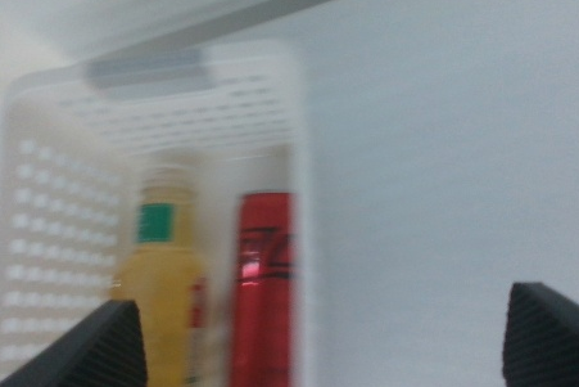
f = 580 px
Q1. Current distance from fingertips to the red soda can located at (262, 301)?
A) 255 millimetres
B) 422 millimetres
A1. A)

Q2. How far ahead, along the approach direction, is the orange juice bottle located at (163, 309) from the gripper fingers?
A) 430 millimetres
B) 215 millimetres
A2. B)

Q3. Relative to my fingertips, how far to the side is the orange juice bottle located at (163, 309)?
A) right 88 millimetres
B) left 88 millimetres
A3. B)

